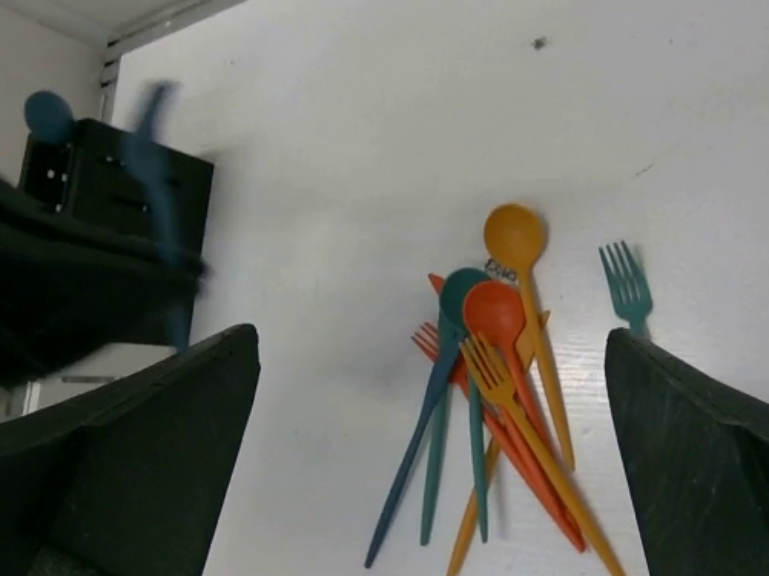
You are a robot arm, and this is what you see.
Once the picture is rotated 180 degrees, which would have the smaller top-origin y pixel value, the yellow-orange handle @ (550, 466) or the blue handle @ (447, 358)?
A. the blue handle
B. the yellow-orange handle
B
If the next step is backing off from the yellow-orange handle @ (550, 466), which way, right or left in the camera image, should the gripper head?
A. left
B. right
A
